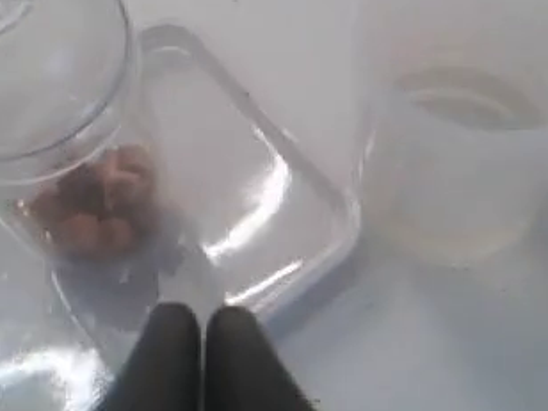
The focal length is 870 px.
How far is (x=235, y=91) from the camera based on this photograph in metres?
0.469

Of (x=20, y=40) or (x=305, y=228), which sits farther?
(x=305, y=228)

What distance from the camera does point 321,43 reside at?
1.575ft

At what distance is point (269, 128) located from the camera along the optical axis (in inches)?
18.06

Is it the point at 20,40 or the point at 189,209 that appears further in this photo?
the point at 189,209

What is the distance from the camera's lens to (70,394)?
0.409m

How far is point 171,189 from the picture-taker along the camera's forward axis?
0.450 meters

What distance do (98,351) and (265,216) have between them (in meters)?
0.105

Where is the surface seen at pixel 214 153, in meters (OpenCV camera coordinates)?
(-0.031, -0.027, 0.456)

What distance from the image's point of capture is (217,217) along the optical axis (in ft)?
1.449

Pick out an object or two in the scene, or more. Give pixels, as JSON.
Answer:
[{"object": "translucent plastic cup", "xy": [490, 100]}, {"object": "measuring cup", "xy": [474, 155]}]

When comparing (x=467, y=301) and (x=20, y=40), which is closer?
(x=20, y=40)

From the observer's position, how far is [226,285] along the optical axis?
1.400ft

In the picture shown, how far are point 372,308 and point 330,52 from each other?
0.472 feet

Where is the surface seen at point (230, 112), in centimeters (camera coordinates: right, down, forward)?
(-2.3, -4.9, 46.5)

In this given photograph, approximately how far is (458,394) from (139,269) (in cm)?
15.8

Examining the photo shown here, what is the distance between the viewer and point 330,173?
0.446m

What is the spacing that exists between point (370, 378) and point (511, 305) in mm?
73
